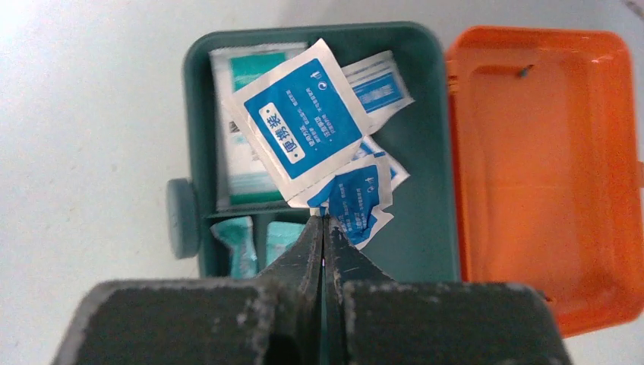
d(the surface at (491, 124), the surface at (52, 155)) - 0.392m
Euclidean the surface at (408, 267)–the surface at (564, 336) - 0.123m
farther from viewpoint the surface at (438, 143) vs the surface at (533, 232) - The surface at (533, 232)
